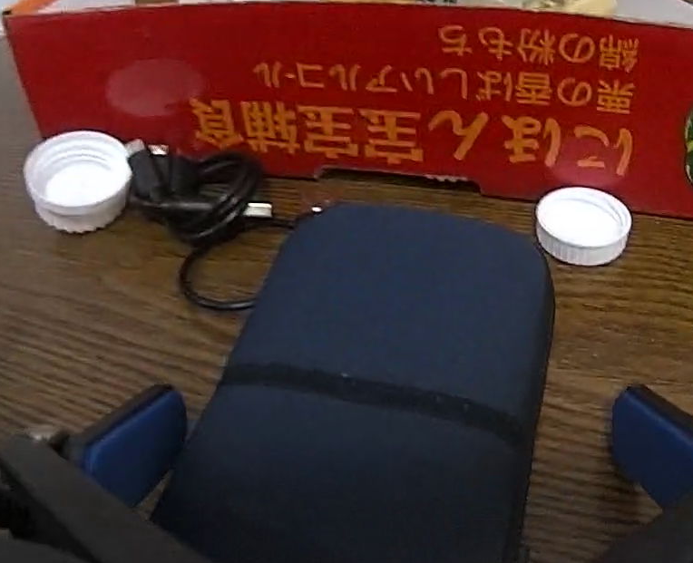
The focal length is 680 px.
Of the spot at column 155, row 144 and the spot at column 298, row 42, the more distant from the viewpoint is the spot at column 155, row 144.
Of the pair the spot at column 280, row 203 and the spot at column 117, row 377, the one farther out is the spot at column 280, row 203.
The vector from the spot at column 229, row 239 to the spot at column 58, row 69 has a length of 10.4 centimeters.
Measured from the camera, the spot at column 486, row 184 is 22.1 centimeters away.
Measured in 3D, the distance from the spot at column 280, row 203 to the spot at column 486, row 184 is 7.2 centimeters.
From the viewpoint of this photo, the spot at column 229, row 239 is 22.3 centimeters away.
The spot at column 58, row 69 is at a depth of 24.1 centimeters.
